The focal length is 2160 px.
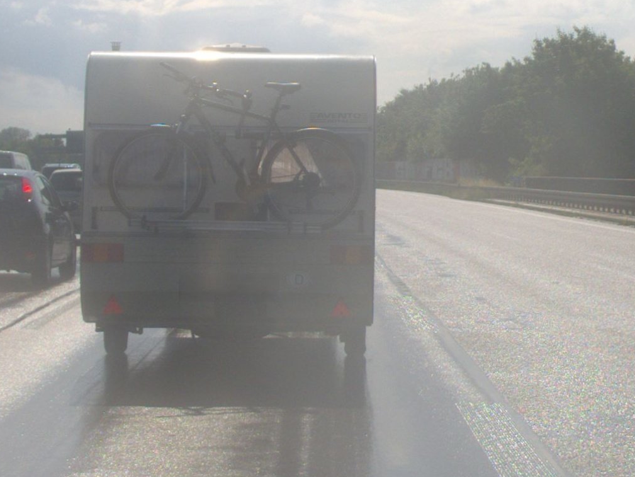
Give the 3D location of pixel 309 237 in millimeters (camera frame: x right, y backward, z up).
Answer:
(-58, -15206, 4)

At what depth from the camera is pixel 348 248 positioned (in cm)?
1538

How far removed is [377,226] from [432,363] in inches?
62.9

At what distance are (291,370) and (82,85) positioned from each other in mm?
2553

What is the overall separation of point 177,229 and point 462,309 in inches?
334

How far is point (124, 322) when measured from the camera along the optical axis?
51.0 feet

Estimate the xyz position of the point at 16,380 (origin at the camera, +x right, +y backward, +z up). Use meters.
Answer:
(-2.15, -15.42, -1.00)

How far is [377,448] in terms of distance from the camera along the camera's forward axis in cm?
1543

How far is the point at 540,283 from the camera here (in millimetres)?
28626

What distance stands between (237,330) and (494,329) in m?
5.03

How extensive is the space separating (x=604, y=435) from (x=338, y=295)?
3547mm

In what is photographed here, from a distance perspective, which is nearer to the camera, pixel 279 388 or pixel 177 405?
pixel 177 405

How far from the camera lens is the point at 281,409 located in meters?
15.7

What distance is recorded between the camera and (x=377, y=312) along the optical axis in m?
15.5

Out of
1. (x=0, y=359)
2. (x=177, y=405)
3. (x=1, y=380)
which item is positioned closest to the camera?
(x=177, y=405)

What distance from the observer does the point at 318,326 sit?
617 inches

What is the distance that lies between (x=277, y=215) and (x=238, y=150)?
1.76 ft

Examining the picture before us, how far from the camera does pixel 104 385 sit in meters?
15.6

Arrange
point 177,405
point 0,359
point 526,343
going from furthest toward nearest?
point 526,343
point 0,359
point 177,405

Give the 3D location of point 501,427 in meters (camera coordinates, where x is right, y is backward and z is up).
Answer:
(1.09, -12.77, -1.11)

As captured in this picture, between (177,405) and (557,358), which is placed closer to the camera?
(177,405)

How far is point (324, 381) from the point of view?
15548mm
